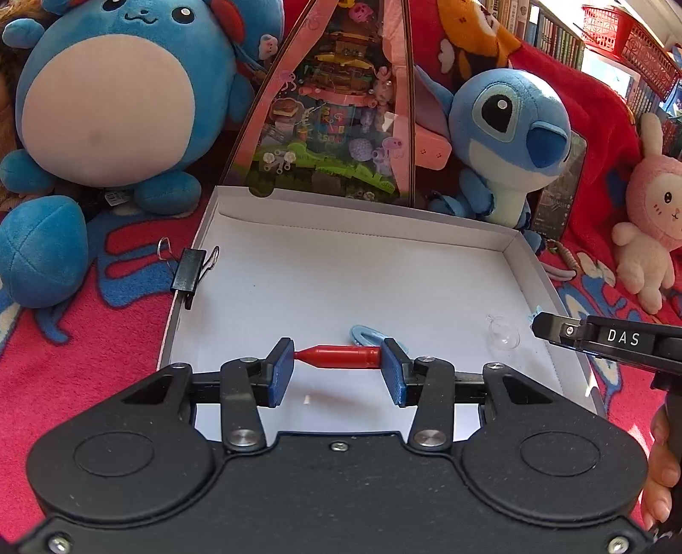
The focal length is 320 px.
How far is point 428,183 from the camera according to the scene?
29.7 centimetres

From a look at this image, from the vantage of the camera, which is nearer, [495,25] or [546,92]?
[546,92]

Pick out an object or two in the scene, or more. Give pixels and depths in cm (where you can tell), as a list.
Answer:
- round blue plush [111, 98]: 14.9 cm
- black binder clip [190, 271]: 17.1 cm
- shallow white box [239, 205]: 24.8 cm
- small clear plastic cup [503, 335]
- light blue clip [362, 333]: 20.0 cm
- pink triangular toy house [337, 107]: 23.6 cm

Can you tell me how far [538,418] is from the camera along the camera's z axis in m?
0.059

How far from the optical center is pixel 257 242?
24.3 centimetres

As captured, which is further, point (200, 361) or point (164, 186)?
point (164, 186)

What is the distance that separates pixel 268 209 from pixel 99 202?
162 mm

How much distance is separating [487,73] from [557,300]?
0.725ft

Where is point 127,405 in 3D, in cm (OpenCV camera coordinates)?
(-5.3, 3.5, 6.2)

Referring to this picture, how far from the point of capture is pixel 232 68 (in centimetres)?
20.9

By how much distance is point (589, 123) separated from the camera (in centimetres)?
30.9

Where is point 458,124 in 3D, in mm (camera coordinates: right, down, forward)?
(111, -132, 257)

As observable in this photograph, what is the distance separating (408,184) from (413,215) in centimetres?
2.8

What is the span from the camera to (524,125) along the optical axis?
0.723 ft

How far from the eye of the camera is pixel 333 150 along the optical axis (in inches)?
10.16

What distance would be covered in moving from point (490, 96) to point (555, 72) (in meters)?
0.195

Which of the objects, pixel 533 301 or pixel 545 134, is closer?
pixel 545 134

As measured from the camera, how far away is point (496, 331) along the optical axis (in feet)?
0.786
